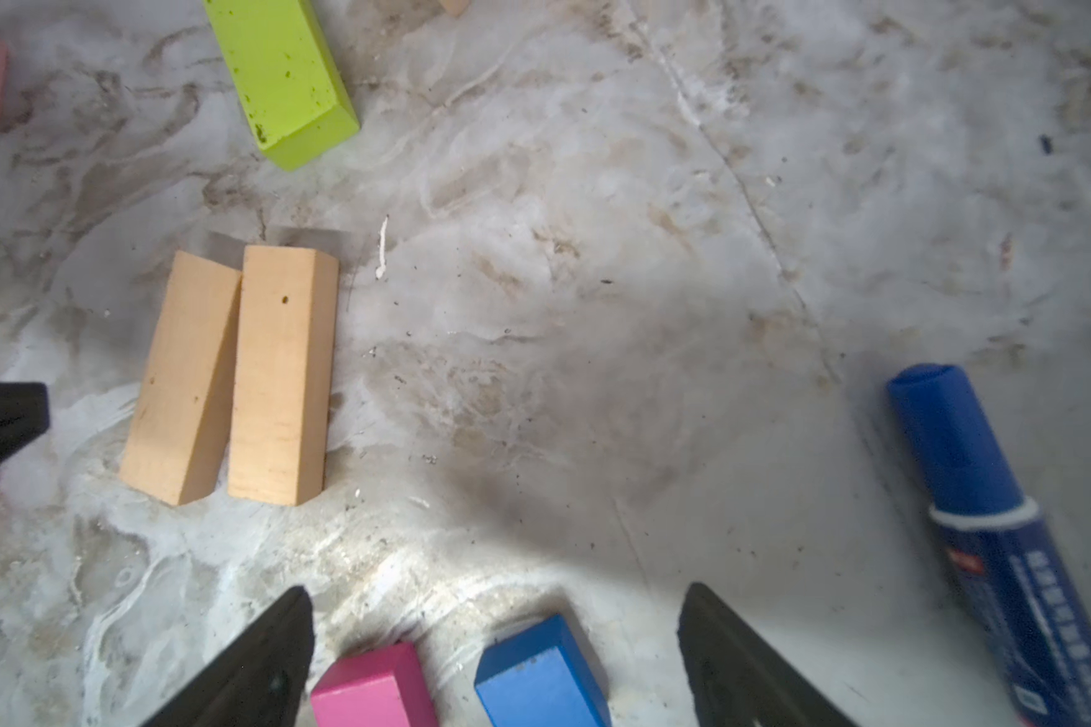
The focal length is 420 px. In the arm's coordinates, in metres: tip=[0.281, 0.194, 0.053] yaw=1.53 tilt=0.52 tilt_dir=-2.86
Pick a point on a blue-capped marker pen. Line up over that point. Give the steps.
Blue-capped marker pen: pixel (994, 549)
Spot straight below the gripper: (515, 542)
Error right in the picture ≈ 0.117 m
Error up in the picture ≈ 0.010 m
Picture right, in the arm's axes = (cos(yaw), sin(yaw)) = (cos(1.53), sin(1.53)) = (0.041, 0.999)
Picture up, in the arm's axes = (-sin(yaw), cos(yaw)) = (-0.999, 0.041)
Move = error right × picture right + error up × picture up = 0.117 × (0.041, 0.999) + 0.010 × (-0.999, 0.041) = (-0.005, 0.117) m
New position = tip + move = (0.281, 0.194) + (-0.005, 0.117) = (0.276, 0.311) m
Distance to move = √((-0.005)² + 0.117²) = 0.117 m
Lined up before moving (within 0.02 m)? 0.117 ≥ 0.02, so no
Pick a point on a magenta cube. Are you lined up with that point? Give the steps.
Magenta cube: pixel (374, 696)
Spot straight below the gripper: (515, 542)
Error right in the picture ≈ -0.040 m
Error up in the picture ≈ -0.040 m
Picture right, in the arm's axes = (cos(yaw), sin(yaw)) = (cos(1.53), sin(1.53)) = (0.041, 0.999)
Picture up, in the arm's axes = (-sin(yaw), cos(yaw)) = (-0.999, 0.041)
Move = error right × picture right + error up × picture up = -0.040 × (0.041, 0.999) + (-0.040) × (-0.999, 0.041) = (0.038, -0.042) m
New position = tip + move = (0.281, 0.194) + (0.038, -0.042) = (0.319, 0.152) m
Distance to move = √(0.038² + (-0.042)²) = 0.057 m
Lined up (within 0.02 m)? 0.057 ≥ 0.02, so no
